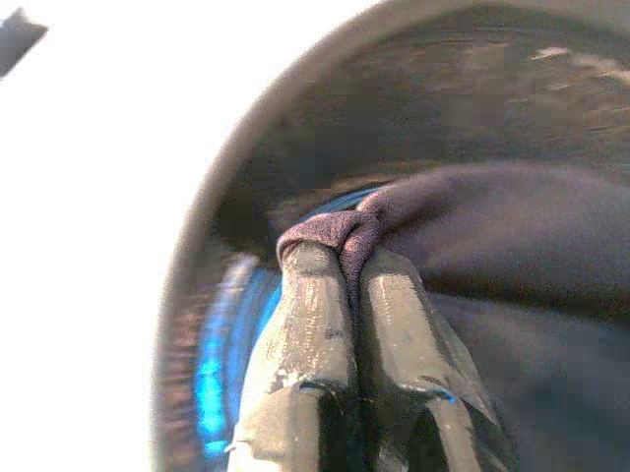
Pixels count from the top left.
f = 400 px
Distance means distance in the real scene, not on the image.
As the crow flies, pixel [423, 206] to pixel [399, 418] is 5.3 centimeters.
Of pixel [559, 202] and pixel [399, 418], the more distant from the viewpoint is pixel [559, 202].
The range from the camera to pixel [550, 233] is 9.6 centimeters.
Pixel [423, 206] has a depth from the camera of 9.4 centimeters.
Between pixel [298, 262] and pixel [500, 218], the more distant from the lens is pixel [500, 218].
